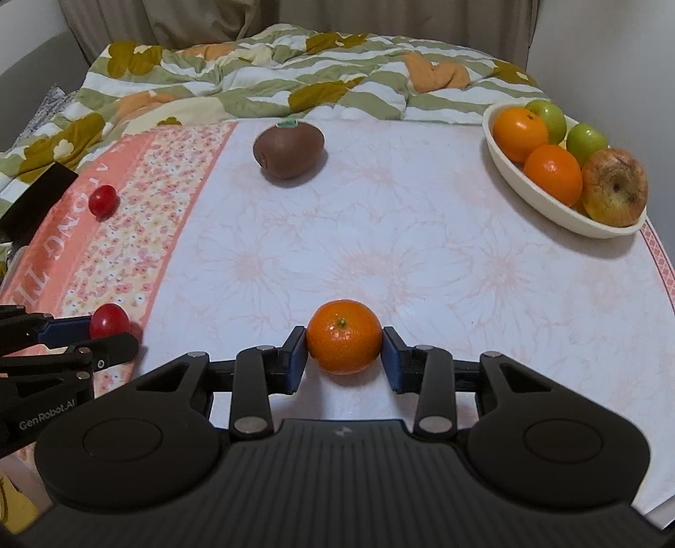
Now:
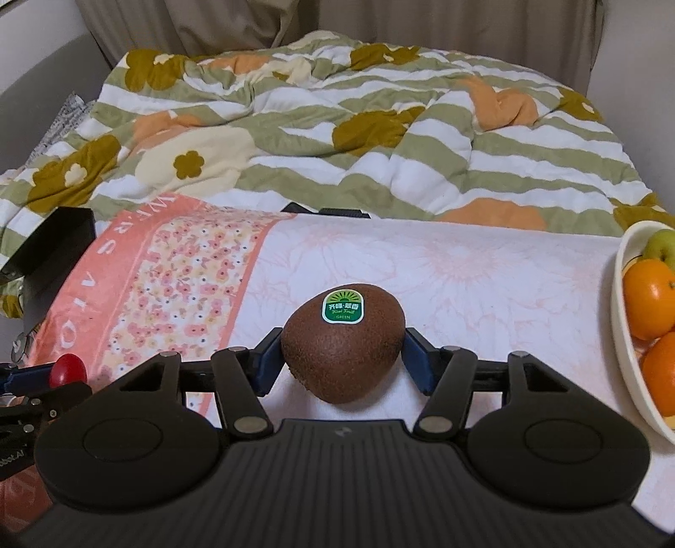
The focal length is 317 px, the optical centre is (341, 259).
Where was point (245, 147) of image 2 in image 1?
[216, 112]
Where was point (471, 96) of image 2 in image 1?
[406, 65]
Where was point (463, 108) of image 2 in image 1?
[398, 73]
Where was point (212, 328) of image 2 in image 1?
[199, 169]
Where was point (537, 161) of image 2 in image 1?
[465, 112]
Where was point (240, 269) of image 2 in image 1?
[220, 140]
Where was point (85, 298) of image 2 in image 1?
[98, 178]
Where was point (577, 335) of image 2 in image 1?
[461, 160]
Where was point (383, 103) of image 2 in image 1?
[332, 76]
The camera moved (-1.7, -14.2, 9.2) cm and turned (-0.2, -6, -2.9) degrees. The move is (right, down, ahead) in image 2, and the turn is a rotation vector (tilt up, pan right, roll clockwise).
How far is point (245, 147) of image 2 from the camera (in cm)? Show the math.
Same point in image 1: (216, 112)
Lens distortion: too large to triangulate
Depth by eye ~ 58.8 cm
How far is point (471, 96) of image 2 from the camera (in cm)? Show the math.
Same point in image 1: (406, 65)
Lens distortion: too large to triangulate
Depth by eye ~ 59.8 cm
